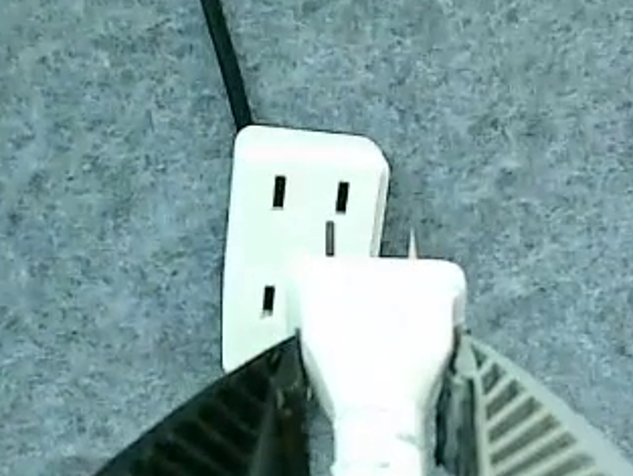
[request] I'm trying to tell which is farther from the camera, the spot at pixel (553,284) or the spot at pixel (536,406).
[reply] I'd go with the spot at pixel (553,284).
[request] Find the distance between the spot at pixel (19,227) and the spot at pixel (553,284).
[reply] The distance is about 4.6 inches.
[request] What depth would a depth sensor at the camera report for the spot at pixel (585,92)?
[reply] It's roughly 7.4 inches from the lens.
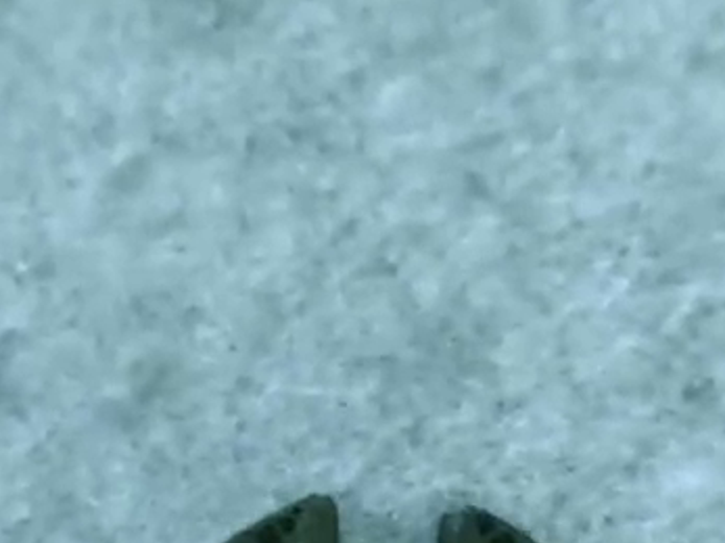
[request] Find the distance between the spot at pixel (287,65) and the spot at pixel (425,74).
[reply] The distance is about 0.6 inches.
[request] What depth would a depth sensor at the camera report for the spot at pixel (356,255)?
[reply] It's roughly 4.3 inches from the lens.
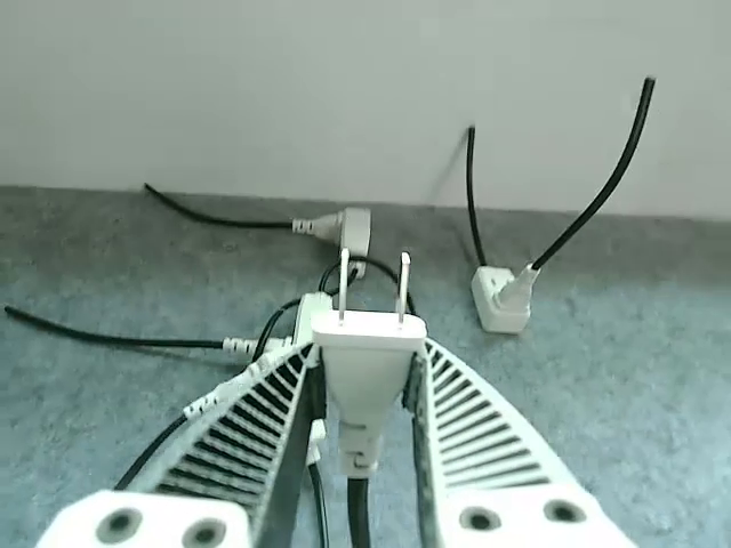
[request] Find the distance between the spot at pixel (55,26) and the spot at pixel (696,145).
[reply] The distance is about 20.9 inches.
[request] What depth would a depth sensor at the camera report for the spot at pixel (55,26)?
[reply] It's roughly 12.8 inches from the lens.
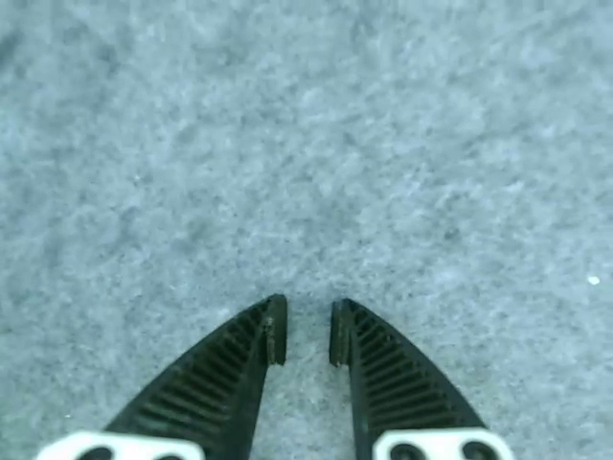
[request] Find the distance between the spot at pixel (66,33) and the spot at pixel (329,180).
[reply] The distance is about 2.8 inches.
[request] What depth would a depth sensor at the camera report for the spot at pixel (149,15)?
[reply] It's roughly 3.8 inches from the lens.
